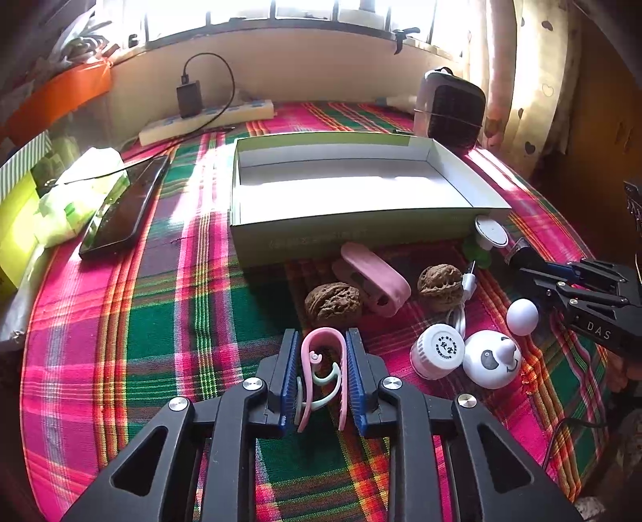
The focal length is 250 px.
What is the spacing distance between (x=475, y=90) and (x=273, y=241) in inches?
15.08

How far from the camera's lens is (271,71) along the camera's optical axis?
1.314 ft

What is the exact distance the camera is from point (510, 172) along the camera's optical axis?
0.349 m

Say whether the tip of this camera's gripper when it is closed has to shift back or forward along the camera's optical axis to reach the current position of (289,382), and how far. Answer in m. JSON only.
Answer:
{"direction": "back", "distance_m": 0.048}

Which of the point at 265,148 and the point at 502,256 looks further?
the point at 265,148

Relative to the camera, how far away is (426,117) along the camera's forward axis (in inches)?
11.35

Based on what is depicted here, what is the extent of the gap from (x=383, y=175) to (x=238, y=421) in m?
0.256

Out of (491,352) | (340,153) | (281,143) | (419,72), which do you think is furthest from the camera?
(419,72)

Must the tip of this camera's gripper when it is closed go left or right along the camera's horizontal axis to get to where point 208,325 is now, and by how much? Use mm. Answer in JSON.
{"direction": "left", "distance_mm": 65}

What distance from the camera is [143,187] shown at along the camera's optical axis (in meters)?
0.206

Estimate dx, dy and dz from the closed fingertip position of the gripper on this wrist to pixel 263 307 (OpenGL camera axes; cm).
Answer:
(-3.4, 1.5, -1.2)

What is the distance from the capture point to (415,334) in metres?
0.136

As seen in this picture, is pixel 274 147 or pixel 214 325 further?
pixel 274 147

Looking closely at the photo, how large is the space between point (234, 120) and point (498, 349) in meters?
0.465

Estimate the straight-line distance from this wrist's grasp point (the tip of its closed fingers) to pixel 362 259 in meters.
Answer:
0.049

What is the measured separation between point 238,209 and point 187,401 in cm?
14.9

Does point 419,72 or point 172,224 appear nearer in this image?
point 172,224

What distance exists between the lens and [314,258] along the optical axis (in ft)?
0.546

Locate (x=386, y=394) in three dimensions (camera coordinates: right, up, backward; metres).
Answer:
(0.022, -0.040, -0.073)

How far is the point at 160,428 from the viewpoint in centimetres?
5.0

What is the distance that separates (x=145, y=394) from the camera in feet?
0.327

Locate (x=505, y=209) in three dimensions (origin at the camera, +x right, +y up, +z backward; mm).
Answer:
(170, 59, -176)

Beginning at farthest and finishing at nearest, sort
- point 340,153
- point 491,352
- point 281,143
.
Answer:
point 340,153, point 281,143, point 491,352

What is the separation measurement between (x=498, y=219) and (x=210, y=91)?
22.37 inches

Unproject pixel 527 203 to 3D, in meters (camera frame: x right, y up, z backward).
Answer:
(0.323, 0.109, -0.274)

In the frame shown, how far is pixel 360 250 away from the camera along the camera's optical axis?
0.467 feet

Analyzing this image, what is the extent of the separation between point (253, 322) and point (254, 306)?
11 millimetres
